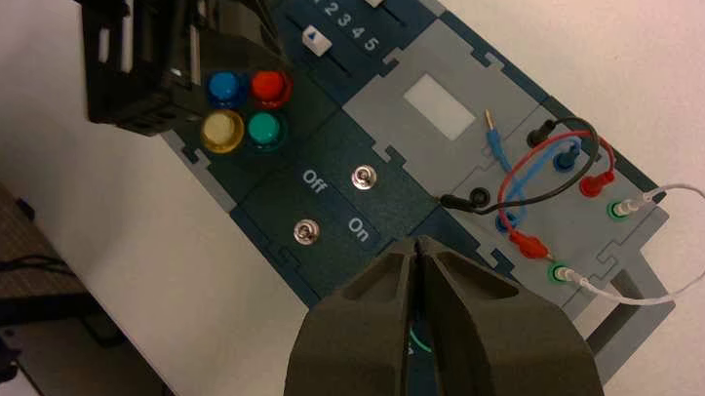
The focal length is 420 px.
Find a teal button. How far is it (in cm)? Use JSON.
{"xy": [264, 125], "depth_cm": 28.8}
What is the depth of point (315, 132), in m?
0.294
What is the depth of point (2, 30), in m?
0.443
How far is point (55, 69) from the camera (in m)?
0.426
